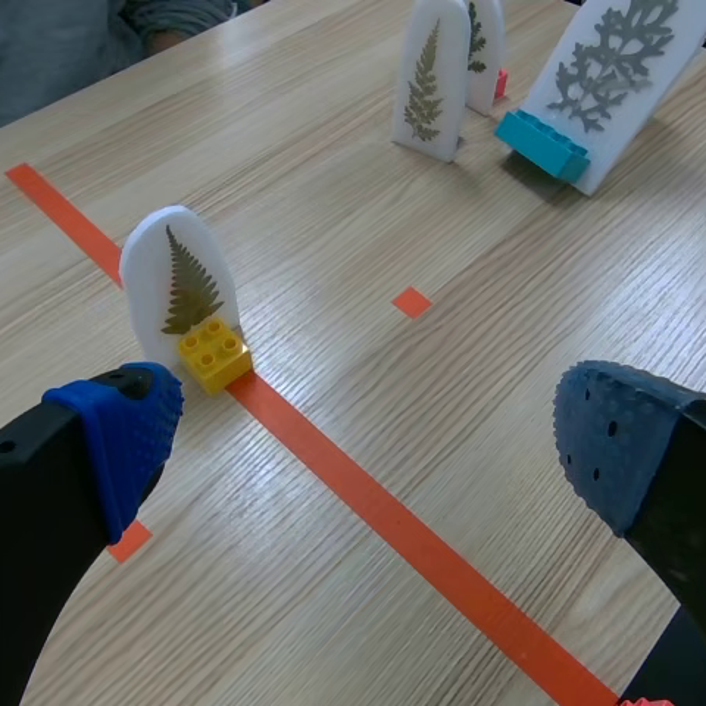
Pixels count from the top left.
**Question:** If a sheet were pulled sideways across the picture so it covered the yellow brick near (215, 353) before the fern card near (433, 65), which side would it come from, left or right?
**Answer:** left

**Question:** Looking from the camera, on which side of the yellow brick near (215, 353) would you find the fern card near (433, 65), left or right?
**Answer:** right

